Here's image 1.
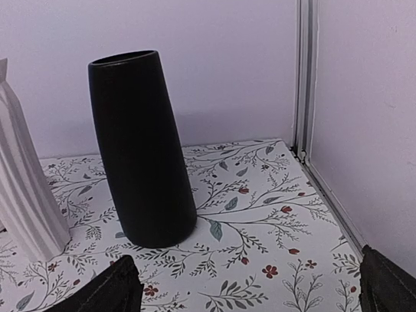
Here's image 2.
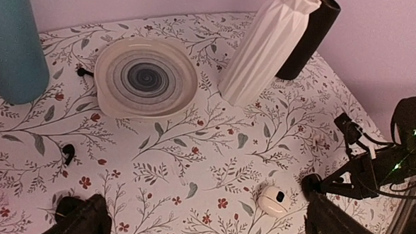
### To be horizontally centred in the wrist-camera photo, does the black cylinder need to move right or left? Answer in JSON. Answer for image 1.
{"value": "right"}

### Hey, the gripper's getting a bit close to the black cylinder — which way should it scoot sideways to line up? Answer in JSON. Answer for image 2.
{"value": "right"}

